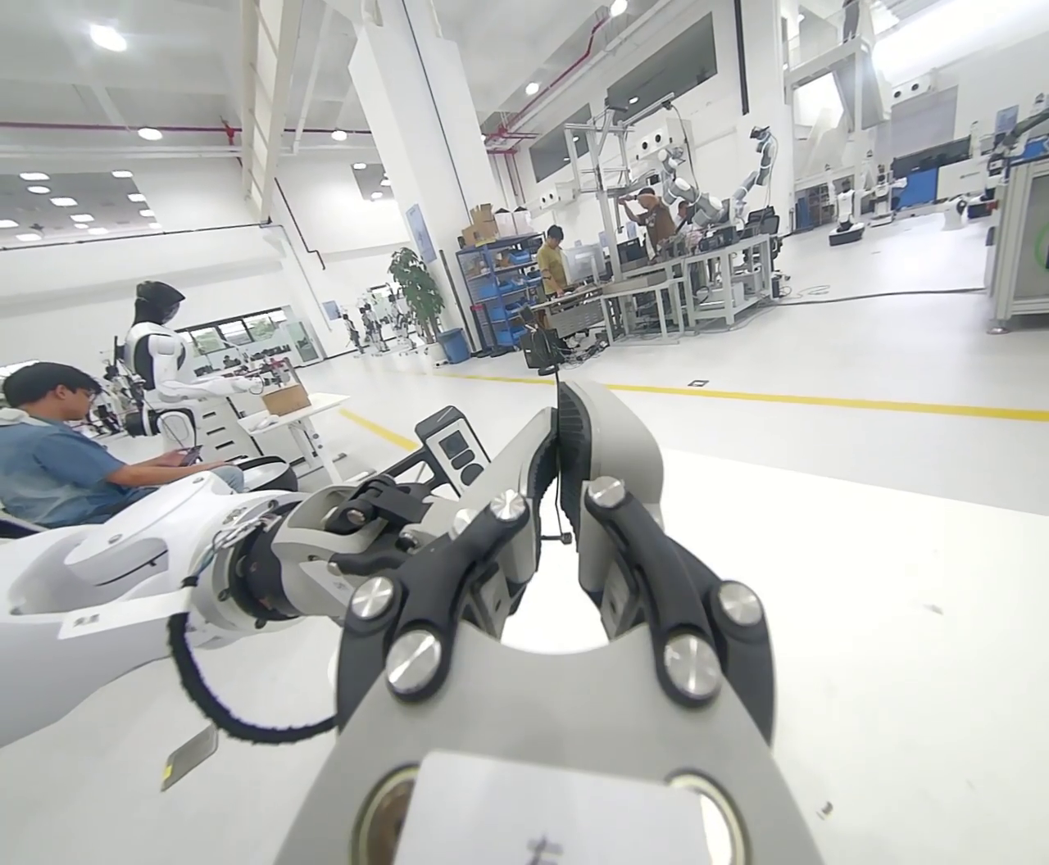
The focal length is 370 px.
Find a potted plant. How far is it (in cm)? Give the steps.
Location: (410, 271)
Edges: (397, 251), (440, 329)
Size in the image = √((440 - 397)² + (329 - 251)²) = 89 px
Real size ≈ 127.5 cm
Depth = focal length × real size / size in the image = 370 × 127.5 / 89 = 530.1 cm
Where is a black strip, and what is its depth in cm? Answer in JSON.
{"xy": [744, 109], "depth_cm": 532.7}
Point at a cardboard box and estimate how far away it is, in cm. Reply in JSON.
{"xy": [292, 397], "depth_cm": 256.8}
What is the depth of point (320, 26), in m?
4.557
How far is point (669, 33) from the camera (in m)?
5.451
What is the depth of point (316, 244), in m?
6.362
